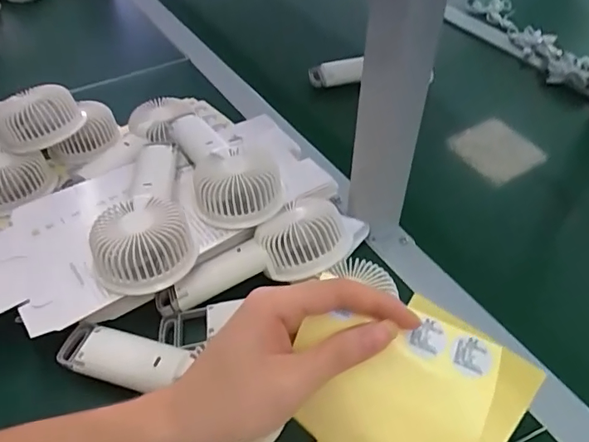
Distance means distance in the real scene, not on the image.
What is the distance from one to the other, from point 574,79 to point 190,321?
620mm

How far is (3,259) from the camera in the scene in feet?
1.445

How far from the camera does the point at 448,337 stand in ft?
0.917

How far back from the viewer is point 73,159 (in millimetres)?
590

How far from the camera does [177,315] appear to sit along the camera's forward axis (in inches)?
16.78

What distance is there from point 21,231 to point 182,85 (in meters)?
0.379

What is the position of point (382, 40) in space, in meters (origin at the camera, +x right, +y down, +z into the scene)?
(0.065, -0.132, 0.359)

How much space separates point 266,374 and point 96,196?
314 mm

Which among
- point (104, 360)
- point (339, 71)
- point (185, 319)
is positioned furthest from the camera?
point (339, 71)

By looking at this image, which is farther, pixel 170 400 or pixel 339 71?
pixel 339 71

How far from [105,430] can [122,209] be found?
0.197 m

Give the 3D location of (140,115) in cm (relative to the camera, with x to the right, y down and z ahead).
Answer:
(-19.3, -13.2, 61.7)

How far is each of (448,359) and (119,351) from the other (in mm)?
254

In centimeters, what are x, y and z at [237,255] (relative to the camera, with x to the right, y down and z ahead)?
(-5.1, 3.1, 44.3)

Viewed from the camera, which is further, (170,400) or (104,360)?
(104,360)

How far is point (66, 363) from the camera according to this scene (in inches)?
15.32

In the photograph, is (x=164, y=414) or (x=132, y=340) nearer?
(x=164, y=414)

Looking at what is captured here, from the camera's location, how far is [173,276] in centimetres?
41.4

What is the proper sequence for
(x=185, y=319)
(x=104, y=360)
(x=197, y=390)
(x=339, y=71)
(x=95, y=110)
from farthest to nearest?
(x=339, y=71)
(x=95, y=110)
(x=185, y=319)
(x=104, y=360)
(x=197, y=390)

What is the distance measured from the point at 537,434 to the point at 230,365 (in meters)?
0.248

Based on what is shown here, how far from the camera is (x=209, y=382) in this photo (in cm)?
26.5

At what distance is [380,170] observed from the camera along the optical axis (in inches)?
18.65

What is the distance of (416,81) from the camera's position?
402 millimetres
